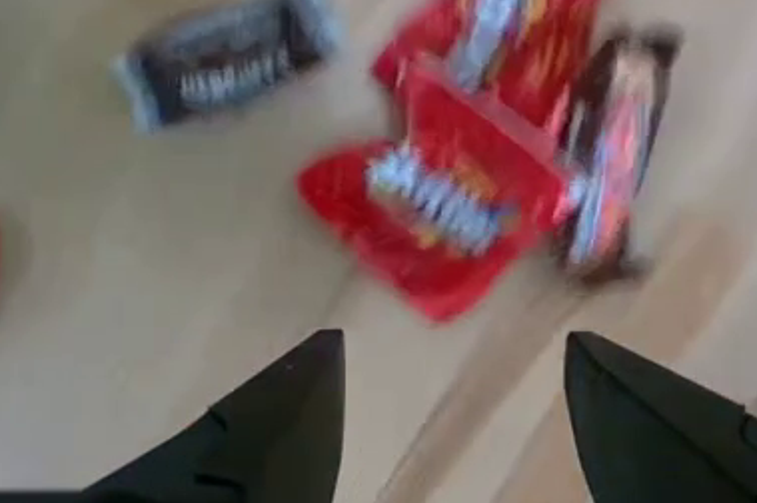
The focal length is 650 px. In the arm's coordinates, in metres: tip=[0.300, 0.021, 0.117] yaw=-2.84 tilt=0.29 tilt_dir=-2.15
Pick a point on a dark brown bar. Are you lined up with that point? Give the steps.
Dark brown bar: at (228, 56)
Going straight down, the gripper lands at: (353, 248)
Gap right in the image ≈ -0.039 m
Gap up in the image ≈ 0.061 m
Image right, in the arm's axes = (cos(yaw), sin(yaw)) = (cos(-2.84), sin(-2.84)) = (-0.955, -0.297)
Image up, in the arm's axes = (-sin(yaw), cos(yaw)) = (0.297, -0.955)
Move = gap right · image right + gap up · image up = -0.039 · (-0.955, -0.297) + 0.061 · (0.297, -0.955) = (0.055, -0.047) m
Goal = tip + move = (0.300, 0.021) + (0.055, -0.047) = (0.355, -0.026) m
Distance to move = √(0.055² + (-0.047)²) = 0.072 m
Lined up (within 0.02 m)? 0.072 ≥ 0.02, so no
